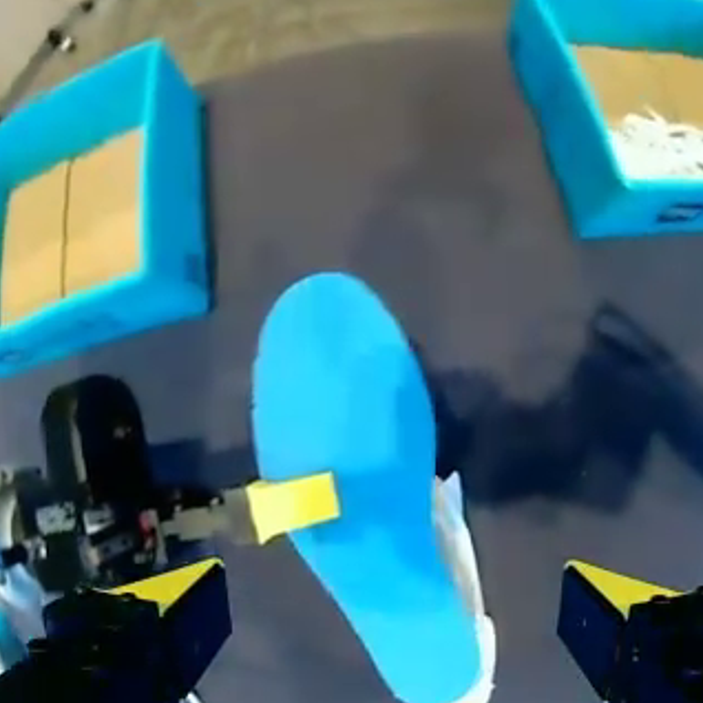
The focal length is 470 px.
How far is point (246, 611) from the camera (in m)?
0.473
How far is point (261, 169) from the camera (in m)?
0.479
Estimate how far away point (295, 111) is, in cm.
47.9
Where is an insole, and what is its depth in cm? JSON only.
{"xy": [339, 432], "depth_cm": 22.2}
